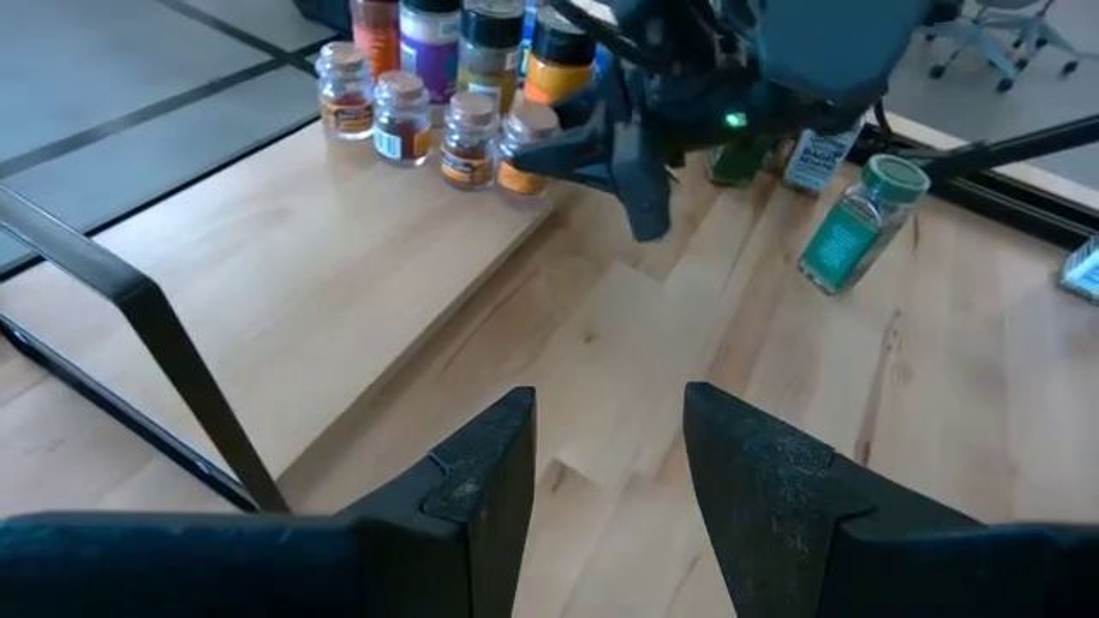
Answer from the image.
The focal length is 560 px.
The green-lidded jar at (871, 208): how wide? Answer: Roughly 4.9 centimeters.
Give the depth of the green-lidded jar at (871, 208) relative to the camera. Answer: Estimated at 41.1 centimeters.
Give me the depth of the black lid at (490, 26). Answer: I'd estimate 37.4 centimeters.
